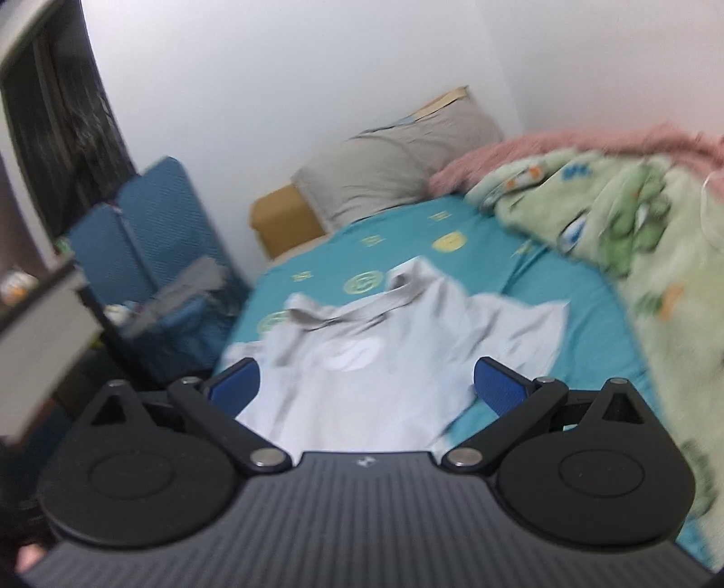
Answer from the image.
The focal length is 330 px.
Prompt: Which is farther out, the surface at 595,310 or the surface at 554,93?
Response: surface at 554,93

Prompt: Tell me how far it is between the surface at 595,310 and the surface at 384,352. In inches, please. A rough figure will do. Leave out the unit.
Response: 12

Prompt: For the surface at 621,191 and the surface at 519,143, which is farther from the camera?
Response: surface at 519,143

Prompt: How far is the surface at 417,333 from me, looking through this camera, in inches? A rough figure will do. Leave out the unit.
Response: 18

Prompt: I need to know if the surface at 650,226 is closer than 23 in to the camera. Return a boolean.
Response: True

